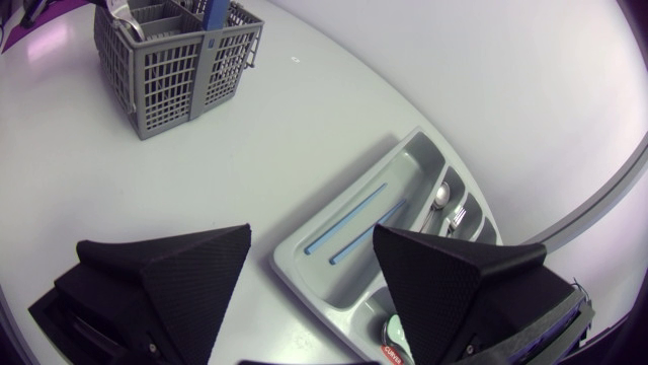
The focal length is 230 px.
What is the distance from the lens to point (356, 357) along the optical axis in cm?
17.3

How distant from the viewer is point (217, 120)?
26.1 cm

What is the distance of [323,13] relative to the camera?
0.60m

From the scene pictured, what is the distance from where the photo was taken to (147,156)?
0.19 meters

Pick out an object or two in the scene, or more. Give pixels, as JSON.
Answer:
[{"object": "spoon", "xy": [440, 195]}, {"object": "fork", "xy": [458, 216]}]

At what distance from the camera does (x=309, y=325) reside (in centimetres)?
17.8

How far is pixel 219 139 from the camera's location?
9.73 inches

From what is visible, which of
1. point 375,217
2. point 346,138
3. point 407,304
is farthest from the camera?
point 346,138

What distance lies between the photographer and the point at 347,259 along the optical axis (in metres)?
0.24

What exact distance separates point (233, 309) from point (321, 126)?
0.28m

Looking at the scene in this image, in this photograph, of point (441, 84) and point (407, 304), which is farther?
point (441, 84)

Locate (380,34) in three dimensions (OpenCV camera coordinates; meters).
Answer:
(0.189, -0.392, 0.564)

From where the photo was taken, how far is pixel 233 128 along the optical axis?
0.27 metres

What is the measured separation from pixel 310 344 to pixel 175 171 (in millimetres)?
210

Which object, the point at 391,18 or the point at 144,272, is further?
the point at 391,18

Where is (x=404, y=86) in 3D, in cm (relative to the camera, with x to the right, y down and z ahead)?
(26.6, -24.9, 61.5)

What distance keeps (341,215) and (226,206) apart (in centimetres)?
13.0

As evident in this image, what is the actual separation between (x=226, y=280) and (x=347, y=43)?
70.9cm
